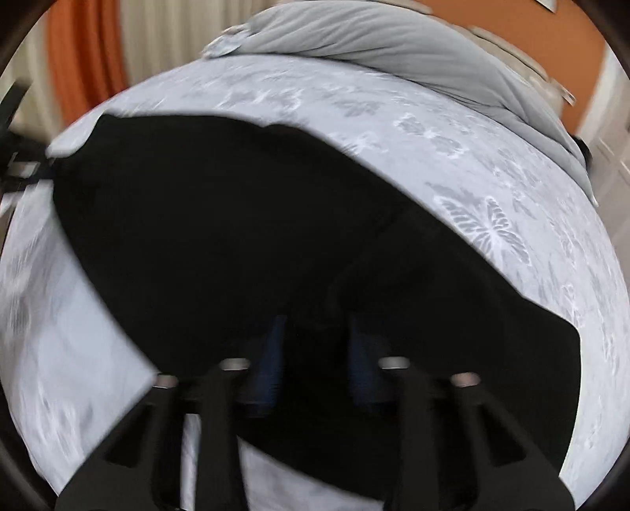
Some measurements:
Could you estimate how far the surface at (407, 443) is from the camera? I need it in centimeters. About 4.2 cm
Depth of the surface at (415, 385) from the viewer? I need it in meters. About 0.062 m
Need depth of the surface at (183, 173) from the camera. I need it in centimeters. About 19.4 cm
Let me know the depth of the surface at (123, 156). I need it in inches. About 8.3 in
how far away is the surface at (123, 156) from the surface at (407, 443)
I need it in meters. About 0.351 m
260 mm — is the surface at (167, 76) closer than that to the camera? No
